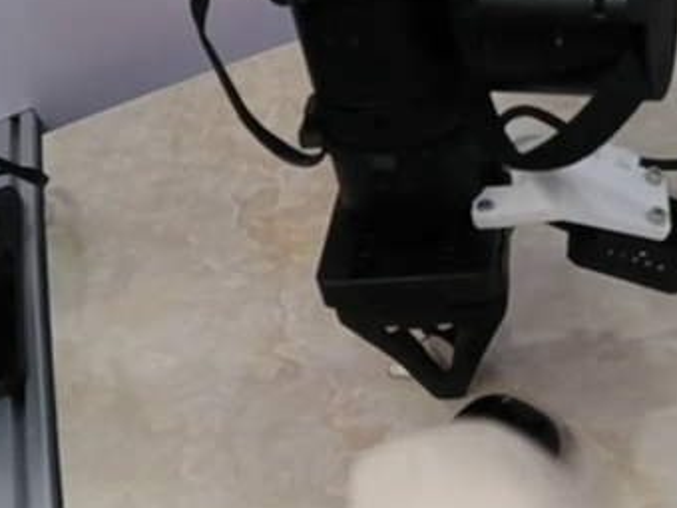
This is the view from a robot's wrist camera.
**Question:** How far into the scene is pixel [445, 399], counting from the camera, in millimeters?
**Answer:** 441

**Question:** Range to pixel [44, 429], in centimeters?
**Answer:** 49.0

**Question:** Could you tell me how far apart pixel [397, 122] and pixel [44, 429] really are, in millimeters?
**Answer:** 257

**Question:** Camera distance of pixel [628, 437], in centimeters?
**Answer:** 40.3

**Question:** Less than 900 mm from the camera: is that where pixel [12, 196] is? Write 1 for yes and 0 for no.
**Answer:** 1

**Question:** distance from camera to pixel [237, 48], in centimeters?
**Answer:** 78.3

